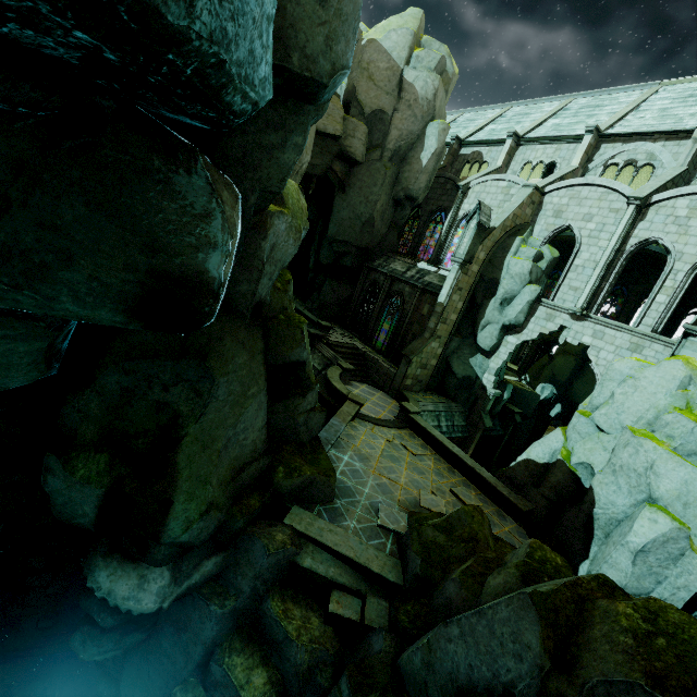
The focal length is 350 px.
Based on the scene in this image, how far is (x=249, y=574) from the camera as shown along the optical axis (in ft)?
28.5

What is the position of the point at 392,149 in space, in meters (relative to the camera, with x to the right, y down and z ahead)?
(3.26, -14.68, 25.73)

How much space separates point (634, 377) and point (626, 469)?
3.84 meters

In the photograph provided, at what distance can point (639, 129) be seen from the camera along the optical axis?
21828 millimetres

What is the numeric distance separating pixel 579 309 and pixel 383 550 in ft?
55.4

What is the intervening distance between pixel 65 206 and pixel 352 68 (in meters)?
28.8

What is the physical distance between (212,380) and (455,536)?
7.53 m

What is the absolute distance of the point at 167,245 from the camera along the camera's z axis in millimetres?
5406

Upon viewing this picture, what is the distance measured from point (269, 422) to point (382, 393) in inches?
513

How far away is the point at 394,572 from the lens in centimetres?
962

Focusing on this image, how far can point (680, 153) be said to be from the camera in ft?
65.7

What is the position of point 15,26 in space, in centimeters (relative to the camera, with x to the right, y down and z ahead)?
(-263, -254, 276)

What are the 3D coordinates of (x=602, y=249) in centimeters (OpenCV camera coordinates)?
(1422, -551, 1948)

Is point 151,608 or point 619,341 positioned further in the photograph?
point 619,341

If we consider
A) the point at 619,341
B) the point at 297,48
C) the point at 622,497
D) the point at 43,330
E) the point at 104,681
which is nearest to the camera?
the point at 297,48

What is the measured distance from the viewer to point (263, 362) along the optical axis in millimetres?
9867

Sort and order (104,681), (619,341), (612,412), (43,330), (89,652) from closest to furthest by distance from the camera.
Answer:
(43,330) → (89,652) → (104,681) → (612,412) → (619,341)

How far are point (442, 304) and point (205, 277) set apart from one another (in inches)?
712

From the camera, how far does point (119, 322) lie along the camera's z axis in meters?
5.82

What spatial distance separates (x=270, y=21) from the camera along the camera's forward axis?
4.04 meters

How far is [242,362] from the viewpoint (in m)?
9.17

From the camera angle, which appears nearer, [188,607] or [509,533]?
[188,607]

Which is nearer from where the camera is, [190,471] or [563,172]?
[190,471]
